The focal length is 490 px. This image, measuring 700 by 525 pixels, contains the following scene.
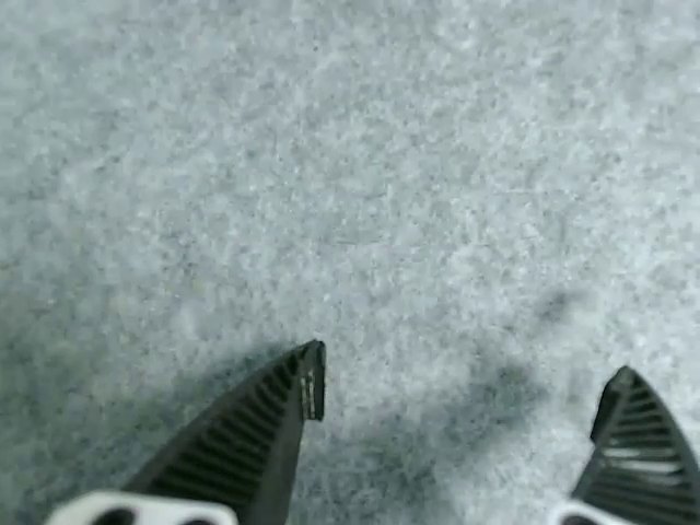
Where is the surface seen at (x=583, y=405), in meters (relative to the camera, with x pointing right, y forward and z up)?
(0.061, 0.138, -0.040)

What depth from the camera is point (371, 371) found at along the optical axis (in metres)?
0.139

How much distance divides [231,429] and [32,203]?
102 mm

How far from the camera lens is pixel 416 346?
0.460 feet

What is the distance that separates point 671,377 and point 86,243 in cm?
17.1

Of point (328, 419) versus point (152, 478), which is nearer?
point (152, 478)

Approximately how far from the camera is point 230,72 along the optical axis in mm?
152

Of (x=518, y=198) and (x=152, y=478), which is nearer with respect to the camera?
(x=152, y=478)

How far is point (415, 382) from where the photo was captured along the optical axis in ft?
0.455

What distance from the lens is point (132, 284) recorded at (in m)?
0.142

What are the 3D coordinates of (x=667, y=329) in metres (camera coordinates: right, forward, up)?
(0.087, 0.141, -0.019)

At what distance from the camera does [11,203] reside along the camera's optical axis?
0.146 meters

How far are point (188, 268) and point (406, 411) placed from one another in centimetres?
7.4

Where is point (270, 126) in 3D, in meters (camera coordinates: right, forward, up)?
(-0.028, 0.150, 0.041)

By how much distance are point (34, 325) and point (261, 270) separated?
0.066m

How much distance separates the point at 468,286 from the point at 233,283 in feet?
0.223

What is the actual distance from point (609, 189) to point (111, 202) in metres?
0.148

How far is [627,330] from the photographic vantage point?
0.463ft

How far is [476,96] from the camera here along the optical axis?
0.152m

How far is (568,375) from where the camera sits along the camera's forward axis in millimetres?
139

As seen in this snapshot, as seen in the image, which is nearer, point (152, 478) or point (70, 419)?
point (152, 478)
